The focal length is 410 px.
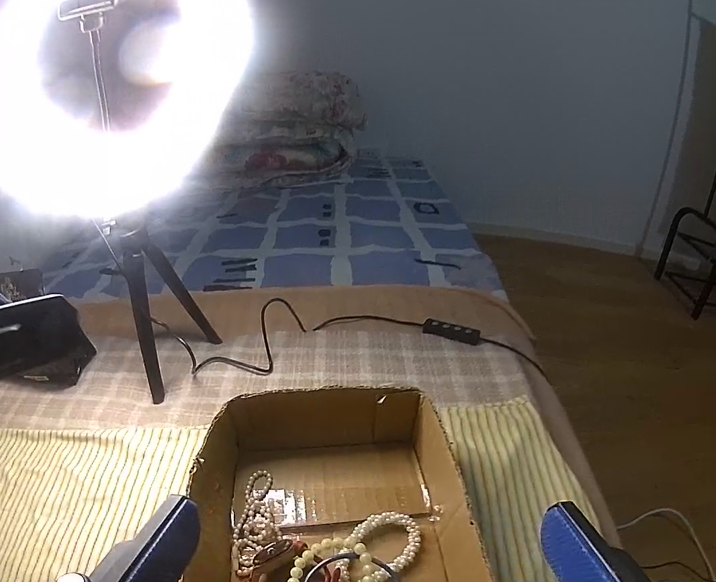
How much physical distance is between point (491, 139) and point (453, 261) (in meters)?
1.067

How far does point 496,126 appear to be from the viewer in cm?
150.6

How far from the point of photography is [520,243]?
1675 millimetres

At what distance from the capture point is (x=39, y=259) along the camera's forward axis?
0.803m

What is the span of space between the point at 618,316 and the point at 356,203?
0.959m

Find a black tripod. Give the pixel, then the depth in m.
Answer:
(142, 308), 0.386 m

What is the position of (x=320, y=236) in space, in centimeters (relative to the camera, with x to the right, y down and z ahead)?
(-7.2, -10.7, 80.4)

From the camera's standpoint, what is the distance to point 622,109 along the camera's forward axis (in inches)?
55.25

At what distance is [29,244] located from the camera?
764mm

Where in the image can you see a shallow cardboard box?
(488, 556)

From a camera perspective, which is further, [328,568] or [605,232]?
[605,232]

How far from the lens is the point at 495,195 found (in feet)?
5.426

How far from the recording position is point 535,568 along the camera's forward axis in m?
0.232

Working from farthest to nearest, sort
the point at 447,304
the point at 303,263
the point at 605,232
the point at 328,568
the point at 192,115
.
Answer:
the point at 605,232
the point at 303,263
the point at 447,304
the point at 192,115
the point at 328,568

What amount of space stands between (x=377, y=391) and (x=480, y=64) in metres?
1.512

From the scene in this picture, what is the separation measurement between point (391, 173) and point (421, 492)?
44.82 inches

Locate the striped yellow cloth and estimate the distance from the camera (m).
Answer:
(28,496), 0.266 m

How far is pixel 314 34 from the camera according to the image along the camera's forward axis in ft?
4.362

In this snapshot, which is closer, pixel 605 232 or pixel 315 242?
pixel 315 242

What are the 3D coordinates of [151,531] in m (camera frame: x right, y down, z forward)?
(-0.052, 0.056, 0.080)
